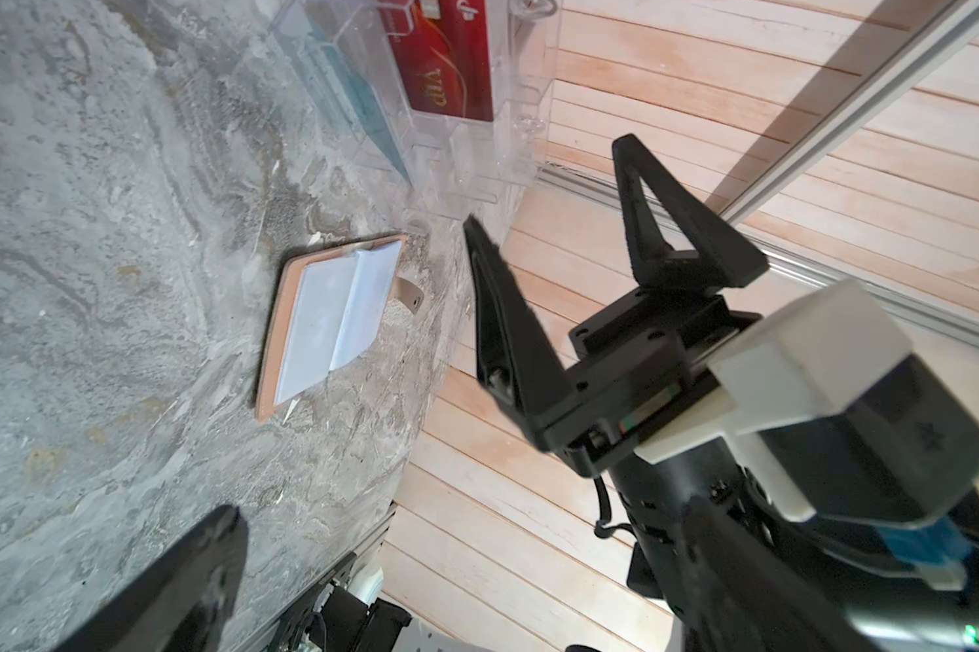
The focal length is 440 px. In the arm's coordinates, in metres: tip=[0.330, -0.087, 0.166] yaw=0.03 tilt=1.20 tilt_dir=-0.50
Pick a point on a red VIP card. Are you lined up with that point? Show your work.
Red VIP card: pixel (443, 50)
Going straight down, the gripper lands at: (0, 268)
Gap right in the picture ≈ 0.179 m
Gap up in the picture ≈ -0.017 m, ignoring height (the point only appears above the landing spot because of the viewpoint)
Picture right, in the arm's axes = (cos(yaw), sin(yaw)) = (cos(0.03), sin(0.03)) = (1.000, 0.030)
Picture up, in the arm's axes = (-sin(yaw), cos(yaw)) = (-0.030, 1.000)
Move = gap right * picture right + gap up * picture up = 0.179 * (1.000, 0.030) + (-0.017) * (-0.030, 1.000) = (0.180, -0.012) m
New position = tip + move = (0.330, -0.087) + (0.180, -0.012) = (0.510, -0.099) m
Length of the move = sqrt(0.180^2 + (-0.012)^2) = 0.180 m
Lined up (within 0.02 m)? 0.180 >= 0.02, so no
